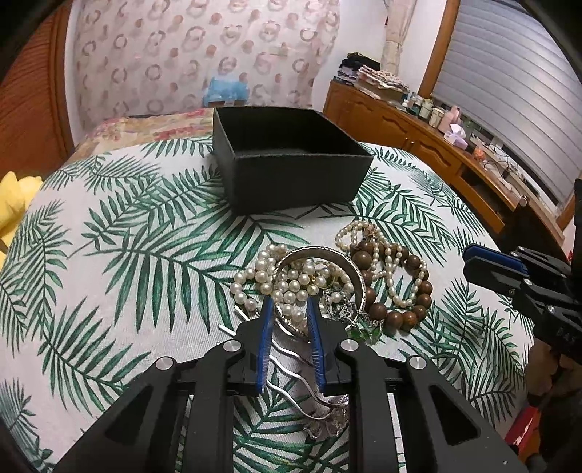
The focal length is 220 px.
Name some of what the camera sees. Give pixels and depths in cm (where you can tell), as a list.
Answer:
- leaf-print cloth (120, 262): 13.2 cm
- green pendant (364, 328): 13.9 cm
- silver bangle (320, 255)
- silver hair fork (294, 374): 11.4 cm

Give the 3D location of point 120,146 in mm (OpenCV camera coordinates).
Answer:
(-794, -473, 741)

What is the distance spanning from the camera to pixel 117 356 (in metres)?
0.093

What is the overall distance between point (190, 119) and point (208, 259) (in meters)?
1.201

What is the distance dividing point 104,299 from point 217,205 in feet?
0.405

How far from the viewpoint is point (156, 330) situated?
11.2 cm

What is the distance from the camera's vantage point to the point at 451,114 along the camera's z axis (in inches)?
39.42

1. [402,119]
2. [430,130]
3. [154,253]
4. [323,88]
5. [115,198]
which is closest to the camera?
[154,253]

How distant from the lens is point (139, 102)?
1.273 m

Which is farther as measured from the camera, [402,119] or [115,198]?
[402,119]

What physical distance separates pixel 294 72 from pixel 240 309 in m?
2.156

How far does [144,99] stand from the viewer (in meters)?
1.269

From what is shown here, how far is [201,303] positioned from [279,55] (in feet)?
6.967

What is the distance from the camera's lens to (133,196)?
0.176 m

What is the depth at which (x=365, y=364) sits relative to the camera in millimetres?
66

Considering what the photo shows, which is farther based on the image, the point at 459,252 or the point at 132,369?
the point at 459,252

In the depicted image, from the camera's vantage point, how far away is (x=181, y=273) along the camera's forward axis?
0.140 m

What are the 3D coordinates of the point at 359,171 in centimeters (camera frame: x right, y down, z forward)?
(6.4, -7.1, 19.4)
